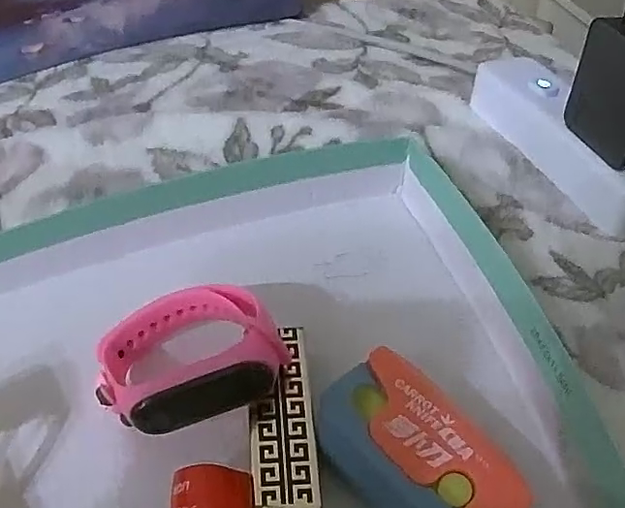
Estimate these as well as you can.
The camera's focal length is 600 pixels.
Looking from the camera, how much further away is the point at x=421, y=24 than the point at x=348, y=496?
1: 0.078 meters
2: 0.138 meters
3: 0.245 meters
3

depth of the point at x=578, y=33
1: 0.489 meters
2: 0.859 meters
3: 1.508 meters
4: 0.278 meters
1

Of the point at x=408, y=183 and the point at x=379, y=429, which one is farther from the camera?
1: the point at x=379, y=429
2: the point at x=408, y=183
2

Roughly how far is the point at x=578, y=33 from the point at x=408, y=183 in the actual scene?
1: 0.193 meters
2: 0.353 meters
2

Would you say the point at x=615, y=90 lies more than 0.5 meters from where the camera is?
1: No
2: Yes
1

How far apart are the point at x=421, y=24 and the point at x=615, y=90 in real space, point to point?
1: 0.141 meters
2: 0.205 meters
2

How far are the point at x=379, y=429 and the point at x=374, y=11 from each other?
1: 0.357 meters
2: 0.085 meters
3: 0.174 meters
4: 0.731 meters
1

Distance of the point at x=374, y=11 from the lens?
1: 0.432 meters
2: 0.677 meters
1

